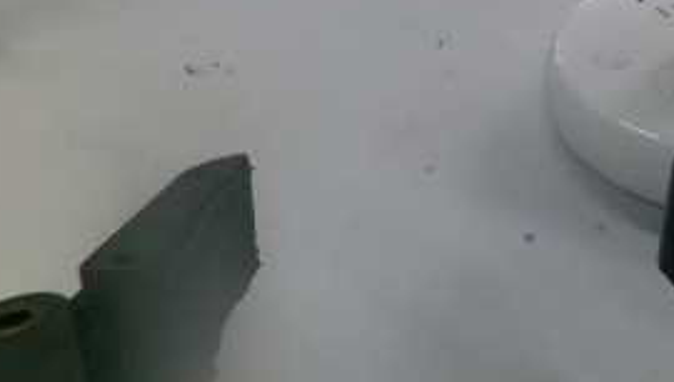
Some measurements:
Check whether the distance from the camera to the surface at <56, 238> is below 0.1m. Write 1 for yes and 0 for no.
0
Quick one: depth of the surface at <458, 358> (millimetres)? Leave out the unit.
144
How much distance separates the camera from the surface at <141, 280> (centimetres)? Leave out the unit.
7.0
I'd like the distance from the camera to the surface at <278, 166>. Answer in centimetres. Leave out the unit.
21.7
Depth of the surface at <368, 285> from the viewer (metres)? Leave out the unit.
0.167
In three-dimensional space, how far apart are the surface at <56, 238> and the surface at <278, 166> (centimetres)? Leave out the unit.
8.4
